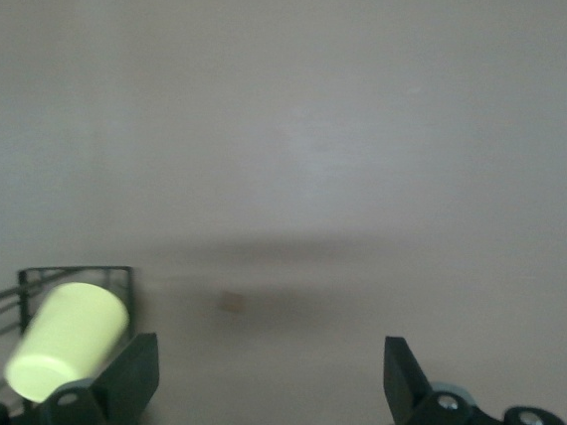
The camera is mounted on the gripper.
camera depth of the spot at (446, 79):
43 cm
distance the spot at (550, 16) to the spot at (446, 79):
14 cm
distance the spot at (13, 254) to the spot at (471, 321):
55 cm
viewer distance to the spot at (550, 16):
42 cm
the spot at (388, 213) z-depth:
44 cm
